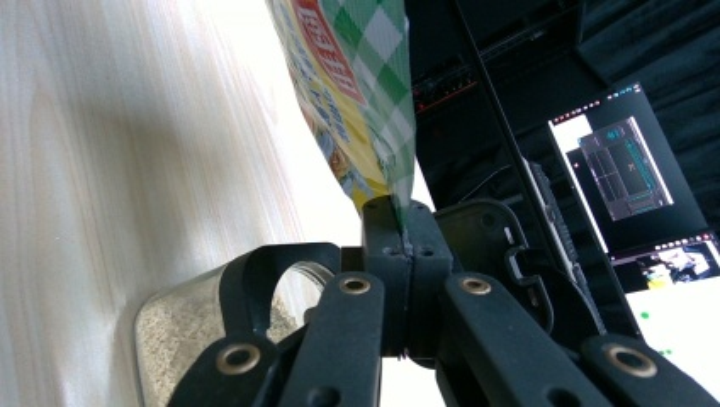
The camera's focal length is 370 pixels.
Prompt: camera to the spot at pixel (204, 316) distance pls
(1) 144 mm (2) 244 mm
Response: 1

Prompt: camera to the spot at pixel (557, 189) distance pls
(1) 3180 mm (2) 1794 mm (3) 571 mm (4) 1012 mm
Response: 2

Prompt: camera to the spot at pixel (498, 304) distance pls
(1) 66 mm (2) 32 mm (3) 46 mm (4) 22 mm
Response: 1

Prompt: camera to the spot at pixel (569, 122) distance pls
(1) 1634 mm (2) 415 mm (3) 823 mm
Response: 1

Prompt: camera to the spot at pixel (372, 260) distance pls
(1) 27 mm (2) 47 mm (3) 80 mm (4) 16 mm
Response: 3

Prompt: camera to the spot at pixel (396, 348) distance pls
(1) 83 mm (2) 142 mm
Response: 1

